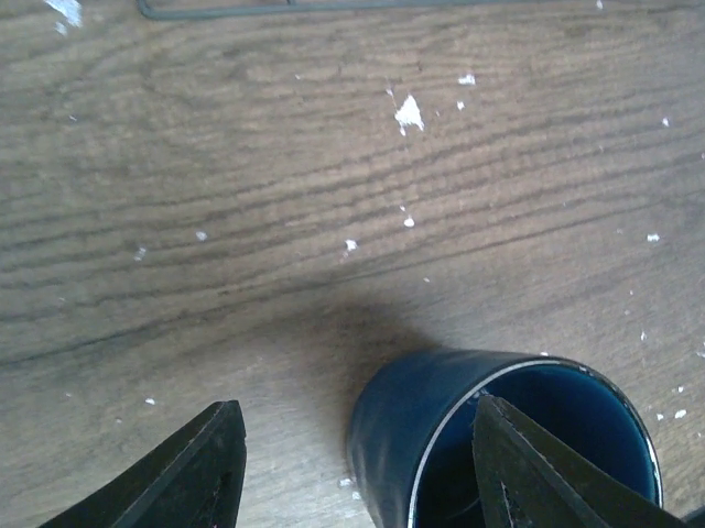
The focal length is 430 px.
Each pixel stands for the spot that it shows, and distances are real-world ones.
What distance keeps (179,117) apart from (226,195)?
0.041 m

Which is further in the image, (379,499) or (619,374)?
(619,374)

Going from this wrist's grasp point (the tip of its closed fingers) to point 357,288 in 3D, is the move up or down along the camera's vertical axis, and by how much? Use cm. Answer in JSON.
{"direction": "up", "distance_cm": 2.5}

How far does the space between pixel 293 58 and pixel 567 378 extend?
188 millimetres

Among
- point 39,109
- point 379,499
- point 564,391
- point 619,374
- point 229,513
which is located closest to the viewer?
point 229,513

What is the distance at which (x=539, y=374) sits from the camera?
0.165 m

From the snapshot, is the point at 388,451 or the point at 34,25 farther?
the point at 34,25

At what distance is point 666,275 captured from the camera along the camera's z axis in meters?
0.260

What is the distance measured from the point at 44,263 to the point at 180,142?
7.5cm

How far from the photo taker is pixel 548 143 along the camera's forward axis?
0.248 metres

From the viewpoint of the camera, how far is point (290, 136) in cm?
20.8

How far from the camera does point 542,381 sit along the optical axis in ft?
0.554

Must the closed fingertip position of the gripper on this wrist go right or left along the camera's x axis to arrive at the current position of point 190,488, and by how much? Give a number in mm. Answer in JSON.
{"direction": "left", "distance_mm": 26}

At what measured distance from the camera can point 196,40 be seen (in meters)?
0.201

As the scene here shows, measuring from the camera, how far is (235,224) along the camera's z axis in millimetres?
196

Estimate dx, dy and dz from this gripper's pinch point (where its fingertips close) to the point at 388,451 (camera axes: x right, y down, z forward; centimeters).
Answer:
(1.0, 2.5, 4.5)

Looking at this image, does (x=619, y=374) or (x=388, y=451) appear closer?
(x=388, y=451)

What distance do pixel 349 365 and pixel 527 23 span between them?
0.224 meters

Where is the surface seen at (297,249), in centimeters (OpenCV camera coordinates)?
(-2.8, -0.9, 20.3)

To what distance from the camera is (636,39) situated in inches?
10.85

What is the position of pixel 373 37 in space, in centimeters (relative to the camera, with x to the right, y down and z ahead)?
(0.9, -12.1, 22.6)

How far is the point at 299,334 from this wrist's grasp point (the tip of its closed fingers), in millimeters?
107

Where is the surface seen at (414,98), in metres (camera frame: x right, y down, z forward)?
(0.031, -0.090, 0.228)

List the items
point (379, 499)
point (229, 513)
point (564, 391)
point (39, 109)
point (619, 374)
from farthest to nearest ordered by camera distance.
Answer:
point (619, 374), point (39, 109), point (564, 391), point (379, 499), point (229, 513)

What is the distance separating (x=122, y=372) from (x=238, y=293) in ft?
0.186

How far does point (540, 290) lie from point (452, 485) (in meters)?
0.111

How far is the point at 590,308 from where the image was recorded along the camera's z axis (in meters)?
0.243
